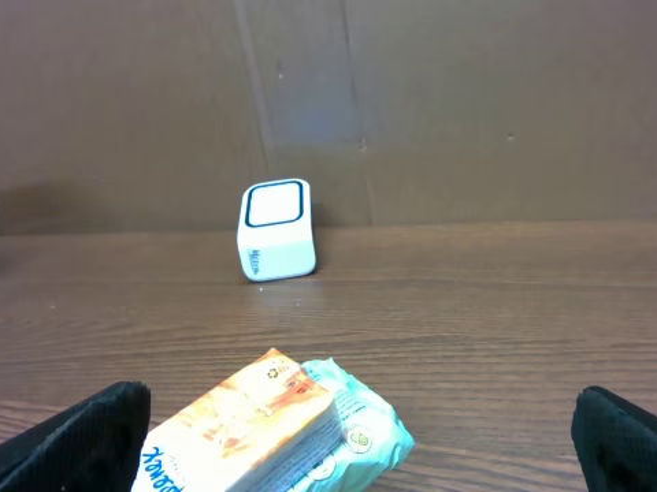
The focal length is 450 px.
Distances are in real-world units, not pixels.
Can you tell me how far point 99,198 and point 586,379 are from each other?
79.0cm

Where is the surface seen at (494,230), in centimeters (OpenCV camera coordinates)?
(22.0, -2.1, 57.0)

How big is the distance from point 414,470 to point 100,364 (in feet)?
1.066

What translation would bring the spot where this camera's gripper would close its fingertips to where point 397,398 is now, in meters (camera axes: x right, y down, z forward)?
(0.046, 0.083, 0.244)

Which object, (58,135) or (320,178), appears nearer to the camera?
(320,178)

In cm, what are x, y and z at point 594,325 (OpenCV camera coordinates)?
(23.4, 7.0, 37.1)

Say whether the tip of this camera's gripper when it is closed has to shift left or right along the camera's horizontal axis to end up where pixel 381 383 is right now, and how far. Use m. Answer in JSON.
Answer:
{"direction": "right", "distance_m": 0.036}

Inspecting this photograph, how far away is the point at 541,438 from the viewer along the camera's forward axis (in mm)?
282

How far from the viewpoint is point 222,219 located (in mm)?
739

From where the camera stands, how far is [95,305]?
1.861ft

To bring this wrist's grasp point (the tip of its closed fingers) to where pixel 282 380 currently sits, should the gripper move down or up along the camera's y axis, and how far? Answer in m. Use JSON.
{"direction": "down", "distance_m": 0.023}

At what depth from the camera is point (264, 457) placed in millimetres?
159

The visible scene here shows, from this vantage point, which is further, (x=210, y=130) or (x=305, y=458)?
(x=210, y=130)

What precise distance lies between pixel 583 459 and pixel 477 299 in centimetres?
36.2

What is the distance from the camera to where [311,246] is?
527mm

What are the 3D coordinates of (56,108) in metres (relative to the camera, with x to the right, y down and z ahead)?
(-0.435, -0.222, 0.744)

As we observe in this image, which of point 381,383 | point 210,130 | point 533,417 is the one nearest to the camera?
point 533,417

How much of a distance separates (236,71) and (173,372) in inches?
16.00

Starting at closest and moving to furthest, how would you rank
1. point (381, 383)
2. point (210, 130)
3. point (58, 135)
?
point (381, 383) < point (210, 130) < point (58, 135)

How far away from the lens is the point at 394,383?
13.93 inches

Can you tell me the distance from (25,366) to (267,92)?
1.397ft

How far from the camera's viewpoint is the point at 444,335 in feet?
1.299

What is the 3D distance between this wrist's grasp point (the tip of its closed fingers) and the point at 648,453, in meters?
0.052

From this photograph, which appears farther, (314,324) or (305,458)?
(314,324)

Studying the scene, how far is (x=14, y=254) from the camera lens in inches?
30.97

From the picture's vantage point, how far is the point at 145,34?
24.95 inches

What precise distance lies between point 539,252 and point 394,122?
0.245 metres
